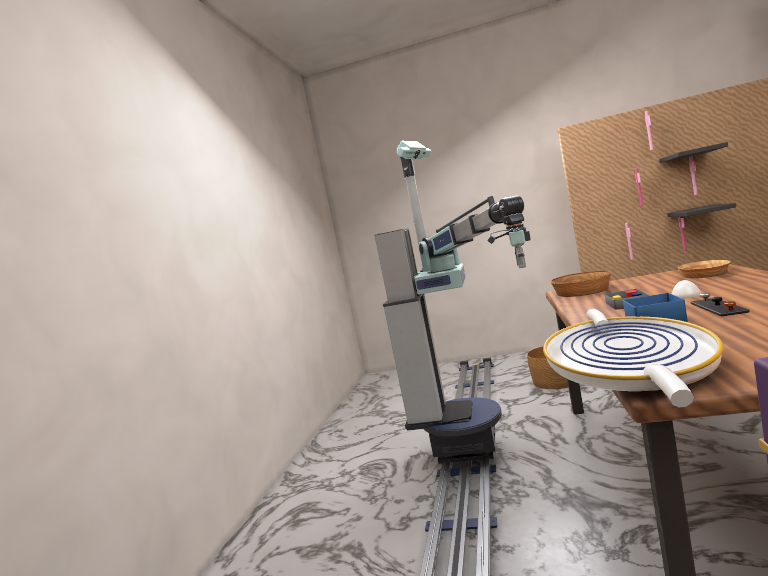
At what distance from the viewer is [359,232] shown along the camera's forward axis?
456.7cm

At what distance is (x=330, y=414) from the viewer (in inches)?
147.29

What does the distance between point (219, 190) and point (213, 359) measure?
970mm

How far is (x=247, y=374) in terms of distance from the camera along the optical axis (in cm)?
269.7

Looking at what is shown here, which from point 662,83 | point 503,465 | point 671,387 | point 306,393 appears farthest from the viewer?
point 662,83

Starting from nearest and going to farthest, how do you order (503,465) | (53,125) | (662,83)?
(53,125), (503,465), (662,83)

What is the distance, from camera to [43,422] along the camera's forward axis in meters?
1.511

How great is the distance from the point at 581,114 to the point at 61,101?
144.94 inches

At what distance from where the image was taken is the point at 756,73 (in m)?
3.731

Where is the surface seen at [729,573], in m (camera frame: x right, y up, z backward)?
(1.075, -0.888, -1.512)

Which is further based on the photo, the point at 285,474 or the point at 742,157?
the point at 742,157

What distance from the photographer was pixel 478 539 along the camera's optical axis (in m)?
1.857

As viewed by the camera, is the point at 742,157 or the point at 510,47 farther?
the point at 510,47

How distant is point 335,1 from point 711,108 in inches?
107.69

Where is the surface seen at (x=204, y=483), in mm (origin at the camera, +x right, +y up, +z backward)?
(-809, -881, -2190)

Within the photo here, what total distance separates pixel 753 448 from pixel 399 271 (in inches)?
70.14

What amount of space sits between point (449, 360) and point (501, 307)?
69.3 centimetres

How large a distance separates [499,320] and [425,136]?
5.830 feet

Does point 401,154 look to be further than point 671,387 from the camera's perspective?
Yes

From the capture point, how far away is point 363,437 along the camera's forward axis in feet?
10.427

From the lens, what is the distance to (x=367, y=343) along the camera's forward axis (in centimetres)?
470.0

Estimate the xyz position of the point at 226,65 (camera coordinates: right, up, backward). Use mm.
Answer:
(-1004, 1418, -3097)

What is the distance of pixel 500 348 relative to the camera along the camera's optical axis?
4.433 m
